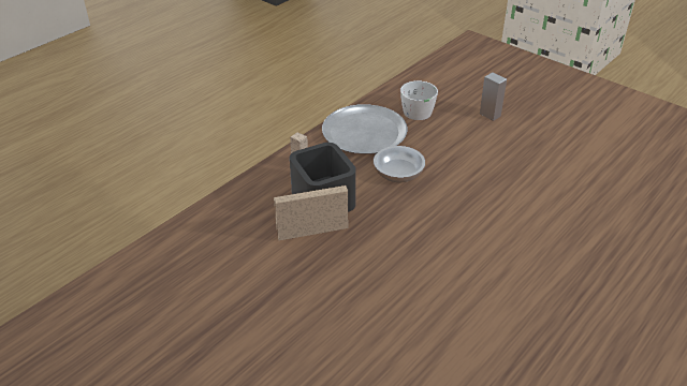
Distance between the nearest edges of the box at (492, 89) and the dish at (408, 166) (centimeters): 17.9
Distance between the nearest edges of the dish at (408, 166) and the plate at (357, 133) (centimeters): 0.7
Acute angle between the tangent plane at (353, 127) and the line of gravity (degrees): 90
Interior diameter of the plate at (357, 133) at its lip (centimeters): 14.1
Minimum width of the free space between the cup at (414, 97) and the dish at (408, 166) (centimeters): 10.2
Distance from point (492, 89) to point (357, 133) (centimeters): 23.8
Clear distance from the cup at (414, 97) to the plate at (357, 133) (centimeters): 1.4
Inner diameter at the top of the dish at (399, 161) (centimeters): 7.2
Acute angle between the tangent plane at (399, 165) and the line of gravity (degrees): 90
